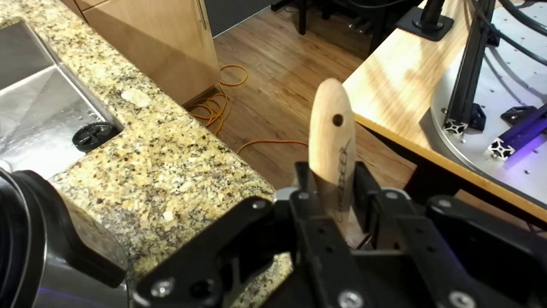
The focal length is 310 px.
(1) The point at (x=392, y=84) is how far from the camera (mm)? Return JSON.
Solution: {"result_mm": 502}
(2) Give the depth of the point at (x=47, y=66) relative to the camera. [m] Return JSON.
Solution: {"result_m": 0.851}
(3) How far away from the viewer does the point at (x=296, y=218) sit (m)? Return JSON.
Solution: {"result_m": 0.113}
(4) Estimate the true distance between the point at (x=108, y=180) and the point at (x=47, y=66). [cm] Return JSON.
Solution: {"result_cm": 60.8}
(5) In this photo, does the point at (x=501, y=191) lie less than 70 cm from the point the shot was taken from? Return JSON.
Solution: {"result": true}
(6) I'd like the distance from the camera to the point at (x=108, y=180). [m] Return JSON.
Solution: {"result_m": 0.459}
